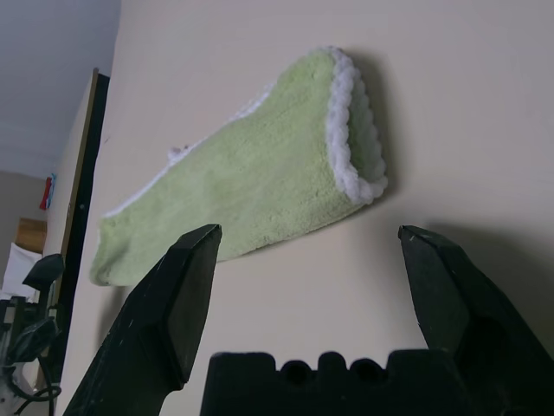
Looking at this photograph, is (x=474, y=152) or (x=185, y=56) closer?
(x=474, y=152)

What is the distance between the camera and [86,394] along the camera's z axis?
6.2 centimetres

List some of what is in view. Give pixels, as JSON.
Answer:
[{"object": "towel", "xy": [251, 172]}]

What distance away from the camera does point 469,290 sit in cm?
8.1

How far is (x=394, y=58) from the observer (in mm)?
178

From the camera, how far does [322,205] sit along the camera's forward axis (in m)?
0.164

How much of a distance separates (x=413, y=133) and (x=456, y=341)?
10.8 cm

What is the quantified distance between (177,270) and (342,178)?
86mm

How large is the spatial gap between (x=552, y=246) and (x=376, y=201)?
7.4 cm

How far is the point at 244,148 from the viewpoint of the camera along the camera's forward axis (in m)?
0.229

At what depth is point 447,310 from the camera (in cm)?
8.7

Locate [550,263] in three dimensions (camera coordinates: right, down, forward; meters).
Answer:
(0.092, 0.017, 0.111)

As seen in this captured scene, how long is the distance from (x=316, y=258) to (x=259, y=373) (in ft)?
0.450

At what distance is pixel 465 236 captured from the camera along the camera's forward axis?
0.440ft

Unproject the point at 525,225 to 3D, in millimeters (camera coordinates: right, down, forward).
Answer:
(90, 5, 120)

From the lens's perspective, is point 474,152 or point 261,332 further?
point 261,332

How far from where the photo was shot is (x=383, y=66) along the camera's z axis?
18.3cm

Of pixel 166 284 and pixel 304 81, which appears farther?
pixel 304 81
